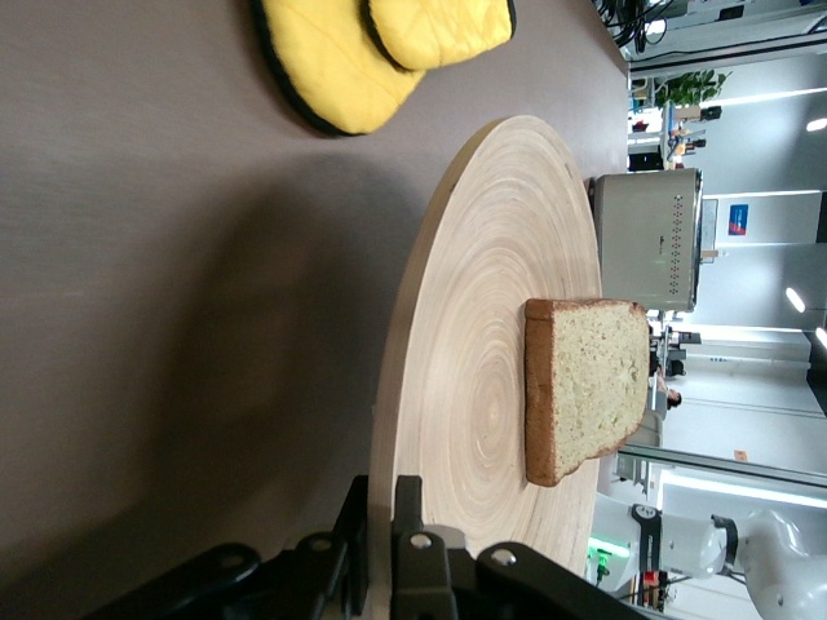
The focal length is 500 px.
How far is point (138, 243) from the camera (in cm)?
15.5
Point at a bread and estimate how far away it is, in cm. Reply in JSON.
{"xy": [587, 348], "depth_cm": 30.2}
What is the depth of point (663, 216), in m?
0.829
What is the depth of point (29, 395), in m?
0.130
